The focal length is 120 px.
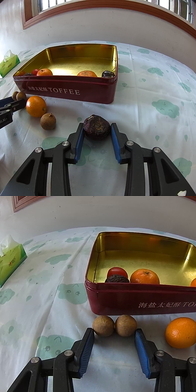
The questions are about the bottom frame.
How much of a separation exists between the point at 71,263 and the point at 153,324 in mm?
199

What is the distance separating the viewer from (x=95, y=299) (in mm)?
126

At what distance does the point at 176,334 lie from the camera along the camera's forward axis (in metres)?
0.09

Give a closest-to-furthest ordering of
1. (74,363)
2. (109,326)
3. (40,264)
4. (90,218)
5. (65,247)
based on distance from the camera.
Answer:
(74,363), (109,326), (40,264), (65,247), (90,218)

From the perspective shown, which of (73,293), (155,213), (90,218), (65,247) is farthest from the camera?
(90,218)

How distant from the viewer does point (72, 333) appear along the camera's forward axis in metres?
0.13

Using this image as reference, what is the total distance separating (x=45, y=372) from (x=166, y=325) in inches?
5.56

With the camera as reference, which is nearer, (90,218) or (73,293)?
(73,293)

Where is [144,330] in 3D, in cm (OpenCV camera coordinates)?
(5.5, 4.3, 12.3)

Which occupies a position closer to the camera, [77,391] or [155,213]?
[77,391]

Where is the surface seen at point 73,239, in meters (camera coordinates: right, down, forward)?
(-0.087, -0.185, 0.354)

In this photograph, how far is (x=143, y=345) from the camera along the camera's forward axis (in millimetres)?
81

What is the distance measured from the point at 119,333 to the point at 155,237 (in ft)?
0.76

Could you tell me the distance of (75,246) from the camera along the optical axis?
30.4 centimetres

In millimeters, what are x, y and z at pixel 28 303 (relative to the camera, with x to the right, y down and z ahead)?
(-120, 14, 171)

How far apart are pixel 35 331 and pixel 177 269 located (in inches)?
11.30

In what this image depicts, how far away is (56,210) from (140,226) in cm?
46.7

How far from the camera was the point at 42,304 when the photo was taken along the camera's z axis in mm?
167

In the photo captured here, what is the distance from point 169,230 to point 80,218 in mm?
475

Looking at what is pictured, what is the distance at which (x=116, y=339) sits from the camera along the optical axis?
0.12 metres

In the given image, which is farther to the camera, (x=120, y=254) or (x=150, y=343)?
(x=120, y=254)

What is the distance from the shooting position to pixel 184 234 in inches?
17.05

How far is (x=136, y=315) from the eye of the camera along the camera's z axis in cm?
13.9
